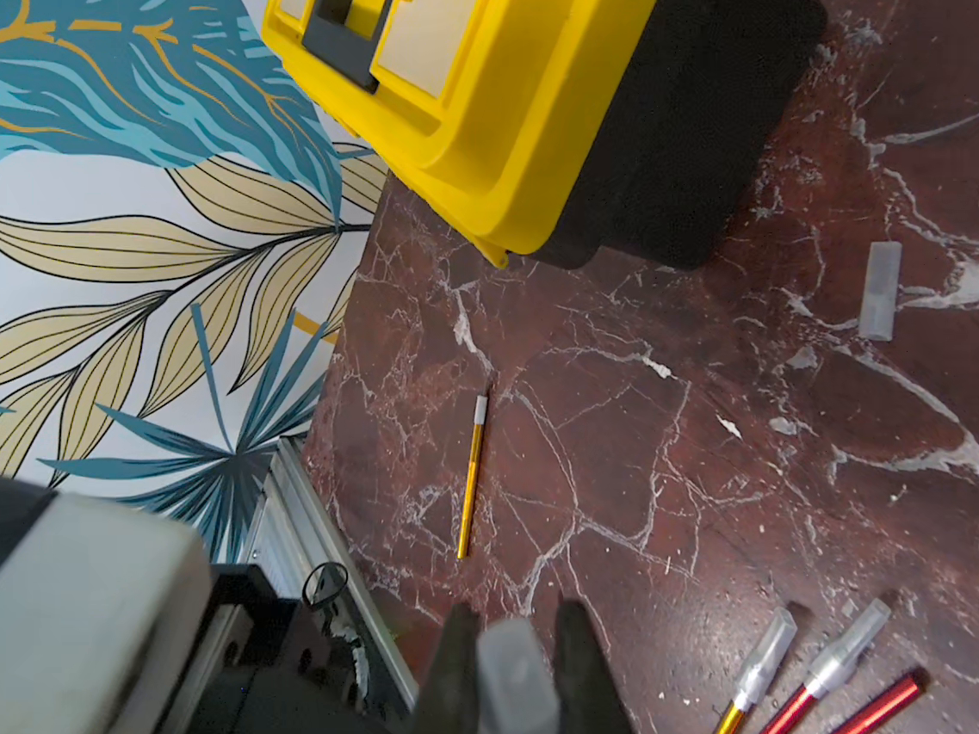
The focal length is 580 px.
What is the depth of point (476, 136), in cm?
21.2
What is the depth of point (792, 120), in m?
0.30
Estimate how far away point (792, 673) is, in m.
0.26
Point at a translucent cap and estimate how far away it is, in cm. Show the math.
Position in the image: (767, 654)
Opposite edges: (738, 709), (788, 610)
Size in pixels = √((788 - 738)² + (709 - 610)²) = 111 px
Physical size ≈ 5.1 cm
Depth = focal length × physical size / size in pixels = 580 × 5.1 / 111 = 26.6 cm
